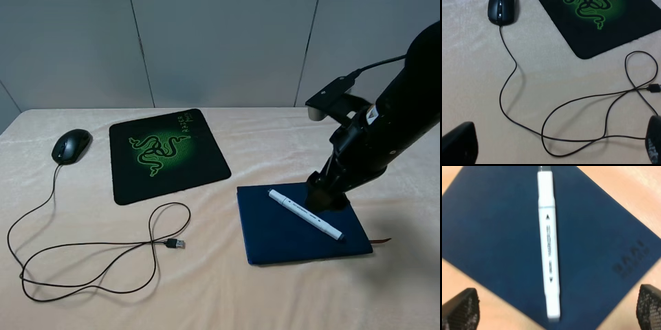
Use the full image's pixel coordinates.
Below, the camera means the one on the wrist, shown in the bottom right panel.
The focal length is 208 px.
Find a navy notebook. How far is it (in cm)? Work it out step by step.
Position in the image: (497, 234)
Opposite edges: (457, 176), (626, 293)
Span in pixels = sqrt((626 - 457)^2 + (293 - 176)^2) = 206 px
Real span ≈ 20.5 cm
Distance from the camera = focal length * real span / span in pixels = 208 * 20.5 / 206 = 20.7 cm
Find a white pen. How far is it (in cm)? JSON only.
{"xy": [548, 244], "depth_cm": 19.1}
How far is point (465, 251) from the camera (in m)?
0.208
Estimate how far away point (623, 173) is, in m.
0.214
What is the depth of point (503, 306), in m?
0.232
